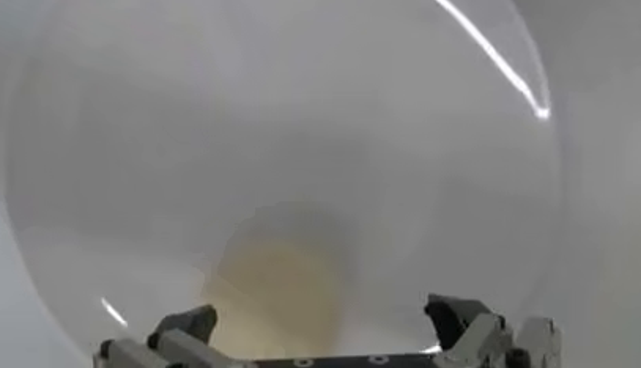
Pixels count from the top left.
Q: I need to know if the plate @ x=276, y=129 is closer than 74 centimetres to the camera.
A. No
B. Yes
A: B. Yes
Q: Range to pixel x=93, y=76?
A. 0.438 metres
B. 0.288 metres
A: B. 0.288 metres
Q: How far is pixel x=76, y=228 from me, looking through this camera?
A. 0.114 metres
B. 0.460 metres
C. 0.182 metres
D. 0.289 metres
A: D. 0.289 metres
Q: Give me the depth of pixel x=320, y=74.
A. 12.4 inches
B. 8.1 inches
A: A. 12.4 inches
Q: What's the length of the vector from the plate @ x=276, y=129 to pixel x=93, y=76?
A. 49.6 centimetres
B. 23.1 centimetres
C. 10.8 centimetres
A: C. 10.8 centimetres
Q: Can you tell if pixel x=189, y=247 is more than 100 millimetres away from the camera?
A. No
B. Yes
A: B. Yes
